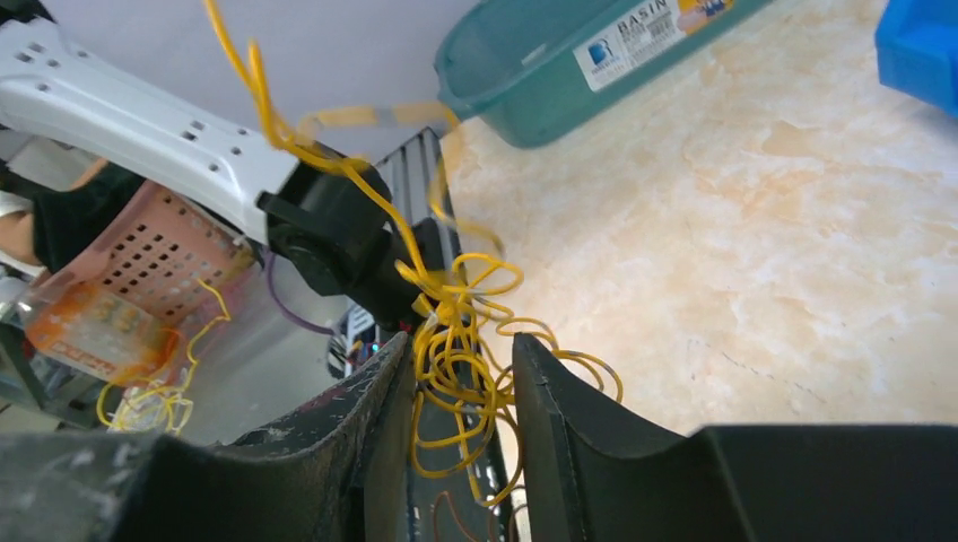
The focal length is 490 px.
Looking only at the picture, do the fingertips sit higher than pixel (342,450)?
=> yes
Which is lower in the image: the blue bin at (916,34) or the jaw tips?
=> the jaw tips
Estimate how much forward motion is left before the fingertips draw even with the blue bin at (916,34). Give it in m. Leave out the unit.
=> 0.153
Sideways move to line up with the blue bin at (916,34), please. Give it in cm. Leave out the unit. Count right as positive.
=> 21.1
